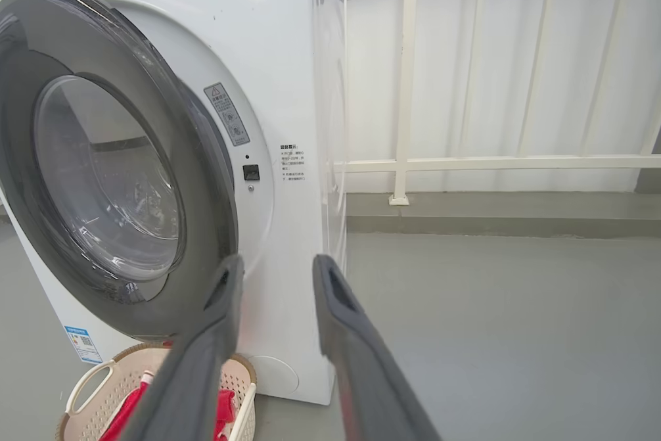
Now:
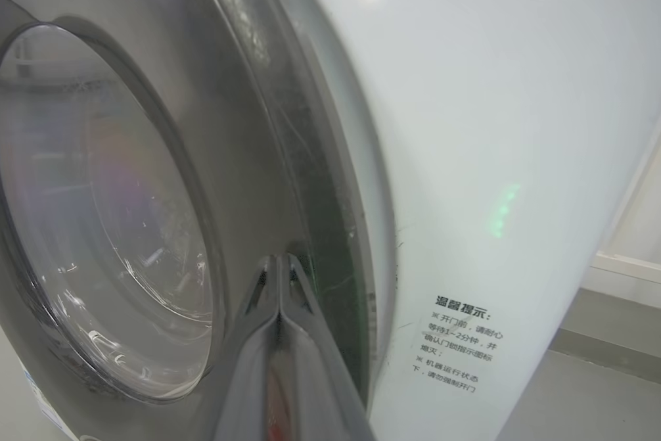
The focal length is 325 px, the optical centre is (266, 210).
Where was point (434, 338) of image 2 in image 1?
[285, 163]
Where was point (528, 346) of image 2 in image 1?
[310, 151]
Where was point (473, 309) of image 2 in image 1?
[292, 146]
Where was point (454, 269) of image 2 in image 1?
[281, 134]
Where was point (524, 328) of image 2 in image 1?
[306, 146]
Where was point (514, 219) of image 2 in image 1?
[290, 111]
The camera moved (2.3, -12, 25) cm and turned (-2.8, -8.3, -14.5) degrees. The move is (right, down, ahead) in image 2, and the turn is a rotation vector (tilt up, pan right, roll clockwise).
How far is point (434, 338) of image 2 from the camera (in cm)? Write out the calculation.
In image 1: (285, 163)
Lens distortion: small
Without the rotation = (285, 163) rotated by (2.8, 8.3, 14.5) degrees = (346, 158)
Parallax in y = 158 - 338 = -180 px
Pixels from centre = 158 - 210 = -52 px
Depth = (focal length * move down - pixels from centre * move ahead) / parallax = (325 * (-12) - (-52) * 25) / (-180) = (-3900 - (-1300)) / (-180) = -2600 / (-180) = 14.4 cm
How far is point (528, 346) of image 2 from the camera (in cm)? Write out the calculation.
In image 1: (310, 151)
Lens distortion: too large to triangulate
Depth: about 12.4 cm
